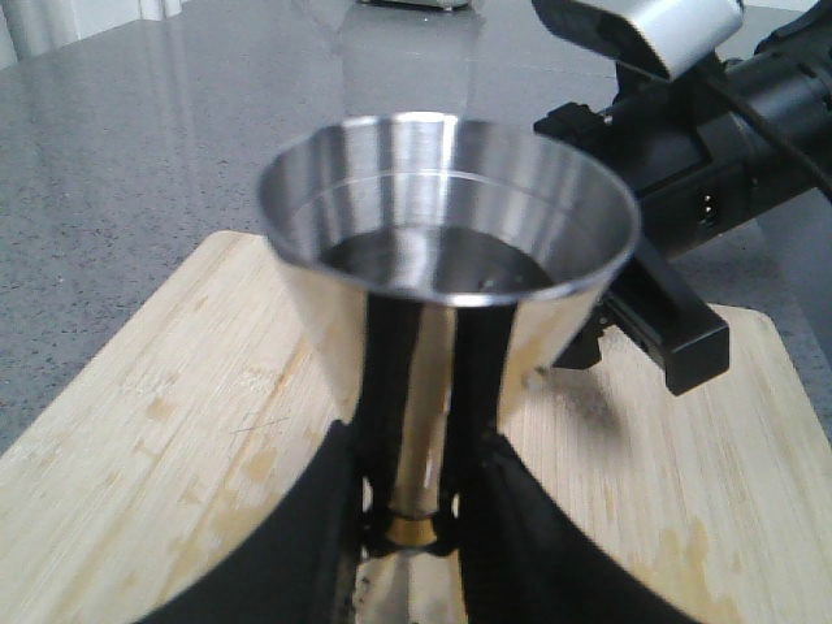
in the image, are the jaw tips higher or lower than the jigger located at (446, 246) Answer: Lower.
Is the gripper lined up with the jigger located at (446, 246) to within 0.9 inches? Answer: No.
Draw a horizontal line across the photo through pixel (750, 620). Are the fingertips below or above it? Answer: Above.
